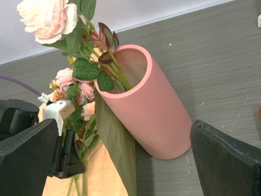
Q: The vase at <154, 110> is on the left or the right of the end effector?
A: Right
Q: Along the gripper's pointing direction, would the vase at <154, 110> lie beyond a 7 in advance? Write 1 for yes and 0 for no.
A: 0
